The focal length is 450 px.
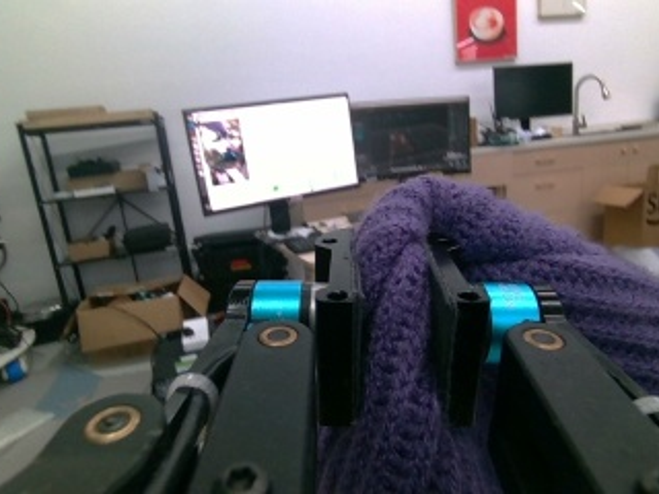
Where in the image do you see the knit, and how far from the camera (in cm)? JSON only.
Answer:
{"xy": [398, 340], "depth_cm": 8.8}

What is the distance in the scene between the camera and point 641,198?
2.594 meters

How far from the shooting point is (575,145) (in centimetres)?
286.7

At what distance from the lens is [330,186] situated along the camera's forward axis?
174.1 cm

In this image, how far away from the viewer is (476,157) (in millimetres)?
2683

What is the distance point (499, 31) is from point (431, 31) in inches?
20.80

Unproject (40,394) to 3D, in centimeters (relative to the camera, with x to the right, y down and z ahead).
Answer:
(-134.5, 68.5, 209.8)

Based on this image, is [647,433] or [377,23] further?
[377,23]

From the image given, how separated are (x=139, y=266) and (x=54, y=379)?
0.895 m

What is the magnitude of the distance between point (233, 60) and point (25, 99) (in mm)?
1252

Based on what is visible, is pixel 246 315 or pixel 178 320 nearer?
pixel 246 315

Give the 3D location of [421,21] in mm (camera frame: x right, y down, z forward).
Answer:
(631, -1550, 3045)

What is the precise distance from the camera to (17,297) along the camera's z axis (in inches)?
110.87

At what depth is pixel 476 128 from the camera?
8.844 ft

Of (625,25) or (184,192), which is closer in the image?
(184,192)

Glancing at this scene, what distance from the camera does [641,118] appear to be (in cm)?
346.7

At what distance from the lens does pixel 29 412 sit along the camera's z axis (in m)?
1.947

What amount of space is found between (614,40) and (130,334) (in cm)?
391.5
